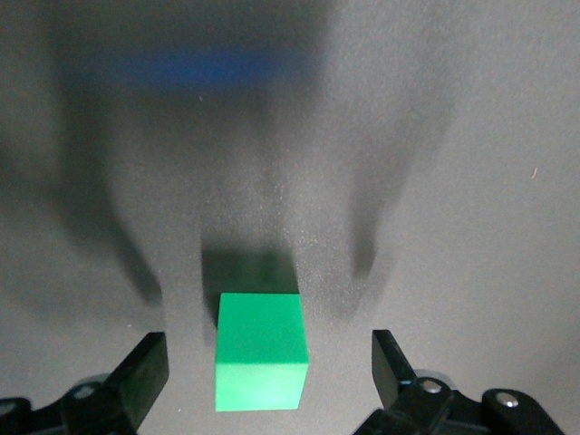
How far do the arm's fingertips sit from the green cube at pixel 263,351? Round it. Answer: I estimate 3 centimetres.
